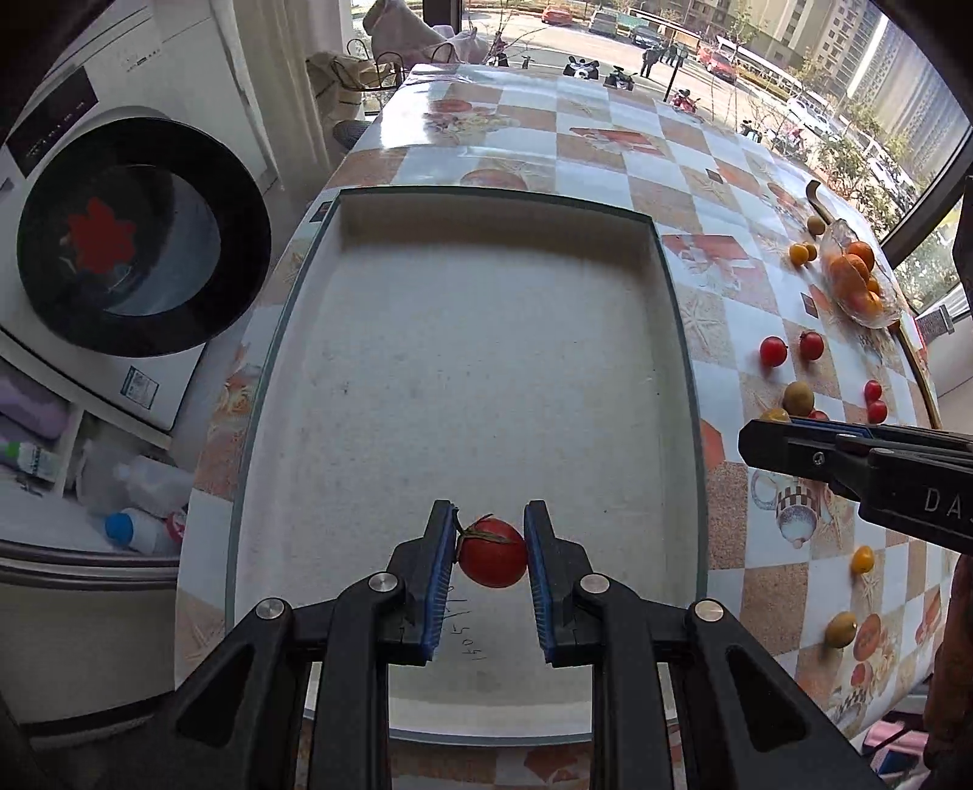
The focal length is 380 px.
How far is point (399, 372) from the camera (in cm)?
19.3
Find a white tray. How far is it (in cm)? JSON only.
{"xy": [484, 349], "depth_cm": 20.0}
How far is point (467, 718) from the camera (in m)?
0.133
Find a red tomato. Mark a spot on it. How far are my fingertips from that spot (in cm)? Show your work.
Where the fingertips would meet: pixel (489, 513), depth ≈ 13.1 cm
Red tomato: pixel (491, 550), depth ≈ 10.9 cm
Forward = object depth - fingertip depth = 10.9 - 13.1 = -2.2 cm
Right of the fingertips ≈ 0.1 cm
Down from the fingertips ≈ 0.6 cm
Straight-line distance = √(forward² + right² + down²) = √((-2.2)² + 0.1² + 0.6²) = 2.3 cm
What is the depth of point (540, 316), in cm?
21.0
